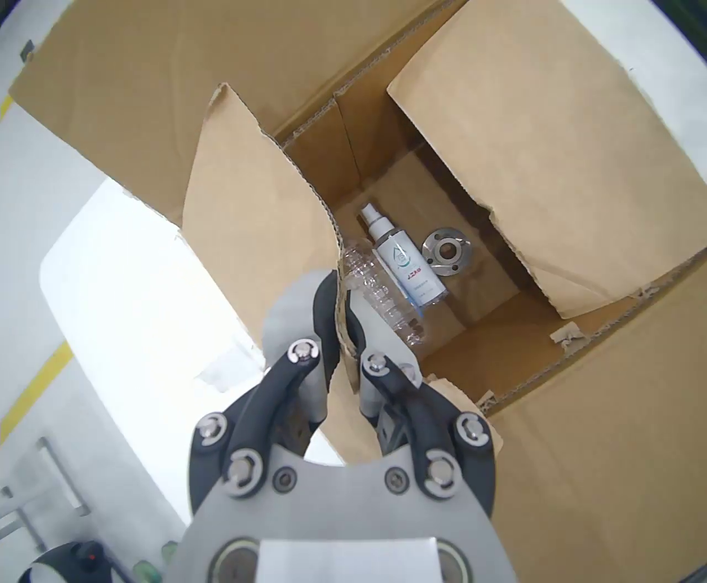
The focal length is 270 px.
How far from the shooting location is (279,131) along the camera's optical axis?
0.186m

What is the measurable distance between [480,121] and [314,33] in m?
0.122

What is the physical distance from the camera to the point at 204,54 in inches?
5.69

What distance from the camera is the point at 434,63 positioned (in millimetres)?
179

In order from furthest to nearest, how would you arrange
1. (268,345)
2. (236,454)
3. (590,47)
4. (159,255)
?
(159,255) > (590,47) > (268,345) > (236,454)

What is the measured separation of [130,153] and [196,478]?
0.202 meters

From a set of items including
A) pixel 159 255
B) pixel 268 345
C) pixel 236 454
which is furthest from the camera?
pixel 159 255

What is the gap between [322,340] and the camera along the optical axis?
0.332 ft

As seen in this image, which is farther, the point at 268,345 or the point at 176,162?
the point at 176,162

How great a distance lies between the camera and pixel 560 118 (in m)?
0.155

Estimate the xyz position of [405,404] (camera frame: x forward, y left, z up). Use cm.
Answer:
(7.7, -1.8, -3.2)

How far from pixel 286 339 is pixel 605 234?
20.5cm

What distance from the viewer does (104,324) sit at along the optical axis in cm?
42.2

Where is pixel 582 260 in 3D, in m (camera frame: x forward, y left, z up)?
(0.168, -0.159, 0.023)

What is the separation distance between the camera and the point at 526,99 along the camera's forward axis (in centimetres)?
16.1

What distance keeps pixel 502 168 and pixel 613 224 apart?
7.7cm

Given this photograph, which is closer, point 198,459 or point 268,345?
point 198,459

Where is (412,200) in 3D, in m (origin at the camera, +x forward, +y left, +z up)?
(0.319, -0.084, 0.115)

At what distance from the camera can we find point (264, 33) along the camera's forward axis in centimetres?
14.7

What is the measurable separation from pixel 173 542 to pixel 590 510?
5.578 ft

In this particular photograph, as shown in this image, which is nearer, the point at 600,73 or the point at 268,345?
the point at 268,345

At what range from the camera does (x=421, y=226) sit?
317mm

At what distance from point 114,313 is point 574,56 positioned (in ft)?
2.018
